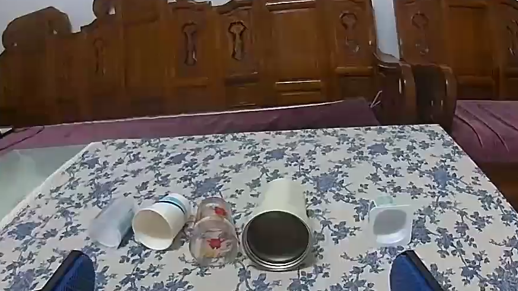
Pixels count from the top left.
Question: With the camera turned upside down around its lens axis, which side of the white paper cup near [161, 220] would the cream steel-lined tumbler be on, left or right?
Answer: Left

Question: If the white paper cup near [161, 220] were moved to the other side of the cream steel-lined tumbler, which way would it travel in the picture, left or right?
Answer: Right

Question: If this photo were printed and then turned round through a full circle, which side would the small white cup near [390, 222] be on, left or right?
Answer: Right

